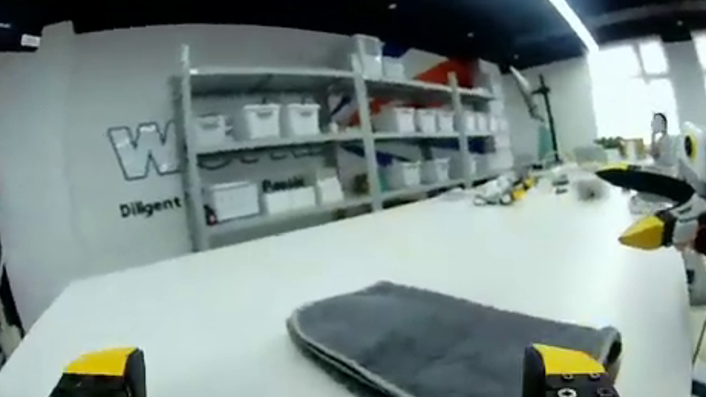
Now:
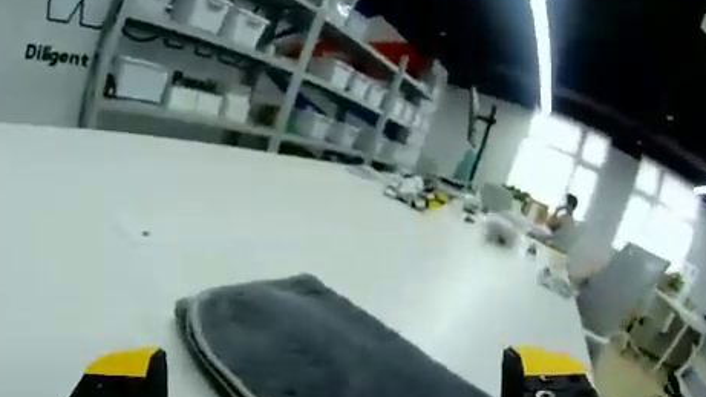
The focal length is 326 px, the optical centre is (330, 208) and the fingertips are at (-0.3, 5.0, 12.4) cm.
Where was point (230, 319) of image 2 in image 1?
[320, 317]
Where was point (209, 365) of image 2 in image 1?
[306, 344]
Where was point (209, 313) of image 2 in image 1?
[304, 317]
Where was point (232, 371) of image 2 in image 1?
[322, 344]
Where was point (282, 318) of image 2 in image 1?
[360, 309]
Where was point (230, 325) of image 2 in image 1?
[320, 320]
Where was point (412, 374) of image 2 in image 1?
[467, 321]
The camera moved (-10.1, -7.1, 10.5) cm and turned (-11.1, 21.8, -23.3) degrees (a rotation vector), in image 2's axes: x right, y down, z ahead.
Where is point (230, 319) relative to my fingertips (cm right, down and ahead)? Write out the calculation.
Match in image 1: (320, 317)
Lens distortion: small
Without the rotation = (320, 317) rotated by (11.1, -21.8, 23.3) degrees = (160, 219)
Shift in y = 219 − 319 = -100 px
Pixels from centre = 219 − 208 = 11 px
Depth = (focal length × move down − pixels from centre × move ahead) / shift = (326 × (-7.1) − 11 × 10.5) / (-100) = (-2314.6 − 115.5) / (-100) = -2430.1 / (-100) = 24.3 cm
Right of the camera ≈ -8.0 cm
Down from the camera ≈ 8.9 cm
Offset = (right, down, depth) − fingertips = (-8.0, 8.9, 24.3) − (-0.3, 5.0, 12.4) = (-7.7, 3.9, 11.9) cm
Would closing now pinch that exact spot? no
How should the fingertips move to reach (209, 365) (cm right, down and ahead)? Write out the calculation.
Match in image 1: (306, 344)
Lens distortion: too large to triangulate
Depth by eye ≈ 20.0 cm
Right of the camera ≈ -8.6 cm
Down from the camera ≈ 11.1 cm
Offset = (right, down, depth) − fingertips = (-8.6, 11.1, 20.0) − (-0.3, 5.0, 12.4) = (-8.3, 6.1, 7.6) cm
Would closing now pinch that exact spot? no
